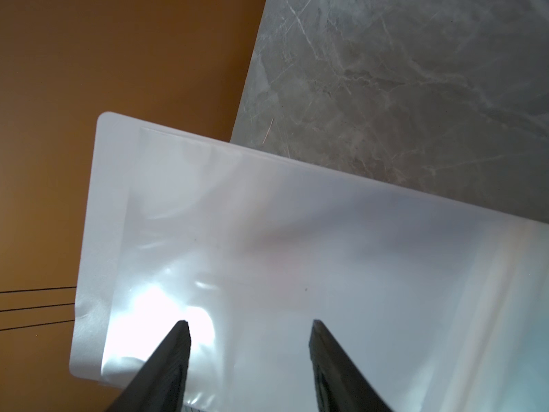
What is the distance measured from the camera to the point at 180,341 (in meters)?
0.08

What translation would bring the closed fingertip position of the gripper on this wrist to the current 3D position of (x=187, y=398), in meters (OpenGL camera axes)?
(-0.063, -0.101, -0.093)

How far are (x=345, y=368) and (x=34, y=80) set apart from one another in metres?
0.45

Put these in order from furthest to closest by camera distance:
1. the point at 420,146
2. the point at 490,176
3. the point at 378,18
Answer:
the point at 378,18
the point at 420,146
the point at 490,176

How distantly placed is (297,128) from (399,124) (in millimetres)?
119

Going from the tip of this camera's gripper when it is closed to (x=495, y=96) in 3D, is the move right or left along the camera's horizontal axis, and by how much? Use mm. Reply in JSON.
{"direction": "right", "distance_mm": 144}

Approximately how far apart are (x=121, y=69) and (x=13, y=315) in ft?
1.41

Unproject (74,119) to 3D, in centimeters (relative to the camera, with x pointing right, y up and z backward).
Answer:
(-29.8, 11.9, -30.9)

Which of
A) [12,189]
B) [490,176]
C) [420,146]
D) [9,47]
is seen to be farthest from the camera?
[12,189]

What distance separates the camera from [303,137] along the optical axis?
0.28 m

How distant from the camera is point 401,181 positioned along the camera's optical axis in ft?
0.63

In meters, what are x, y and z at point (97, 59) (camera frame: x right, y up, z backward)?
(-0.256, 0.198, -0.301)

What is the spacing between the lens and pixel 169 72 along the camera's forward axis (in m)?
0.36

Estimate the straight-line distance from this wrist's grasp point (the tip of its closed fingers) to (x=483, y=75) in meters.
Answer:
0.20

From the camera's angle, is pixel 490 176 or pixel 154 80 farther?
pixel 154 80

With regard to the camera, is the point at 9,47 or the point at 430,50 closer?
the point at 430,50

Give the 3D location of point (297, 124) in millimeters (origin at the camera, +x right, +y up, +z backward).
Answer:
(26, 93, -285)

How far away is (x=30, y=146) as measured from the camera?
290mm

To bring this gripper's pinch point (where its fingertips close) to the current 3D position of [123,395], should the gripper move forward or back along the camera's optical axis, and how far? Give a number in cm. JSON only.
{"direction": "back", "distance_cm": 3.8}

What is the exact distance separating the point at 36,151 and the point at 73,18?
18.0 centimetres

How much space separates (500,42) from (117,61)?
0.42 meters

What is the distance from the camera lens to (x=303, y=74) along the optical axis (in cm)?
28.7

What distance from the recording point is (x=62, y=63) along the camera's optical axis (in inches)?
11.06

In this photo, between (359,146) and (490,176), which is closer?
(490,176)

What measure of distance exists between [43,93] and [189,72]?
0.21 meters

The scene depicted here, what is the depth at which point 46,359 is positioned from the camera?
1.340ft

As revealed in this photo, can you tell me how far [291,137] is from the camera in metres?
0.29
